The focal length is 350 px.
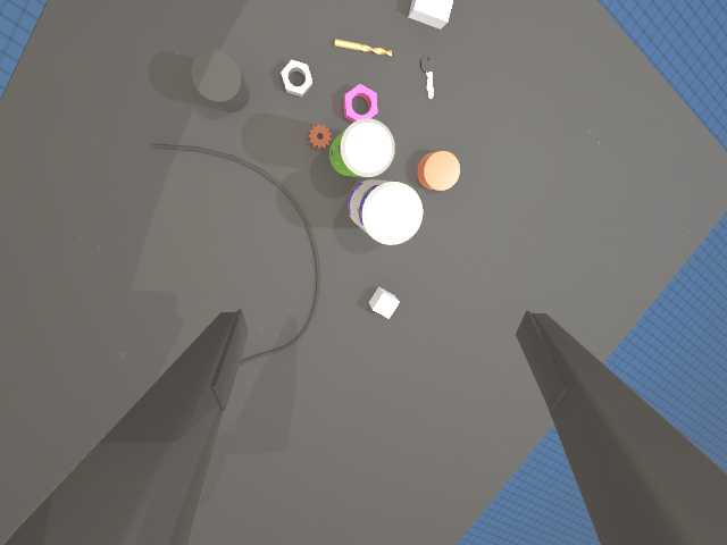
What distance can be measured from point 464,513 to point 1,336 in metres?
0.78

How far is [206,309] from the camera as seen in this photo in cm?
48.1

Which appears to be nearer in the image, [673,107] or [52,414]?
[52,414]

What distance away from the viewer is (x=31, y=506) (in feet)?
1.68

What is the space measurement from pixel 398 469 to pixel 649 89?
710 mm

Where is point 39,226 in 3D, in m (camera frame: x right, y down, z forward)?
(-0.385, -0.055, 0.420)

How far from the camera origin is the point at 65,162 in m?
0.41

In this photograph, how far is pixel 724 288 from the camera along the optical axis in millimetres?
1893

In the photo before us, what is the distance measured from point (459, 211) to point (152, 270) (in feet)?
1.38

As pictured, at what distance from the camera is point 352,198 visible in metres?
0.44

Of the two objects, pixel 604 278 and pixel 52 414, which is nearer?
pixel 52 414

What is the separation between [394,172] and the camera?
0.48m

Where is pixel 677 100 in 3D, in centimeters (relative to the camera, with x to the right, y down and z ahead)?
(46.4, -25.4, 52.1)

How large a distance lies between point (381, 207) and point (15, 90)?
0.41 m

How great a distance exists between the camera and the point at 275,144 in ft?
1.45

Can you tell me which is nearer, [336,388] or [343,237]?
[343,237]

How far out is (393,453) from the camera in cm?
60.4
